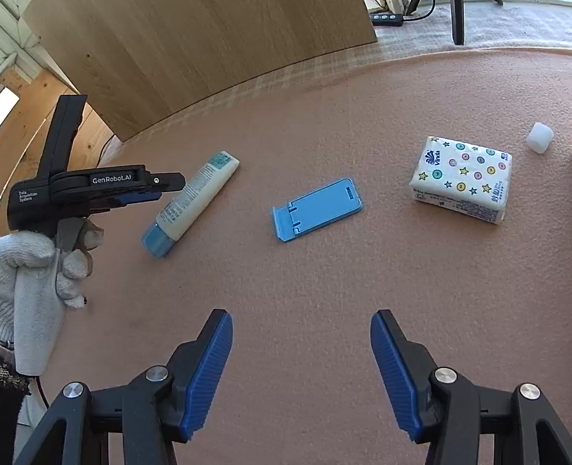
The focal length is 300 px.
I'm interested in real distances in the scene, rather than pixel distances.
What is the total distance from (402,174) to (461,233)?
2.92 inches

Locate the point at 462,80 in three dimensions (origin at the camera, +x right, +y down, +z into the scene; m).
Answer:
(0.189, -0.168, 0.256)

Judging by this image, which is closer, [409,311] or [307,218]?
[409,311]

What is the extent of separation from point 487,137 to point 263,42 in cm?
33.3

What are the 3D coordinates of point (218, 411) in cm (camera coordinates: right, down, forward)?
(-5.9, 15.0, 21.8)

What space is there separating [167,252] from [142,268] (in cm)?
4.9

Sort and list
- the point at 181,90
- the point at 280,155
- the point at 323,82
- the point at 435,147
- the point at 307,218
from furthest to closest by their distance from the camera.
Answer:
the point at 181,90 → the point at 323,82 → the point at 280,155 → the point at 307,218 → the point at 435,147

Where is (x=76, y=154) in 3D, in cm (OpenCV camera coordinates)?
(-47.7, -17.7, 54.6)

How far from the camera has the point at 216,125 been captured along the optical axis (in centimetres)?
41.2

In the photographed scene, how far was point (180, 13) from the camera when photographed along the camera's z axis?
34.3cm

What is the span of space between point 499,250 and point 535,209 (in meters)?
0.049

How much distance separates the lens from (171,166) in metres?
0.415

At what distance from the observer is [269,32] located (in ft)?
1.200

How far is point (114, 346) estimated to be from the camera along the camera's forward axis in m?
0.308

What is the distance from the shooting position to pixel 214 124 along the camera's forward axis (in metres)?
0.416

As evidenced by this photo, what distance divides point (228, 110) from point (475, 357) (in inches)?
16.83

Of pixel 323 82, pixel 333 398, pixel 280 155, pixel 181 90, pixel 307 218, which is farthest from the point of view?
pixel 181 90

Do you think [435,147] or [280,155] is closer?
[435,147]

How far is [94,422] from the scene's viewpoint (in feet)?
0.192

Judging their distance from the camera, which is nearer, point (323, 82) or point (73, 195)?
point (73, 195)

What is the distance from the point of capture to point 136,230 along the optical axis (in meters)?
0.384

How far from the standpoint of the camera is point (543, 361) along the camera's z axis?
0.423 feet

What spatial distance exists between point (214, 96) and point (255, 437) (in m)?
0.484
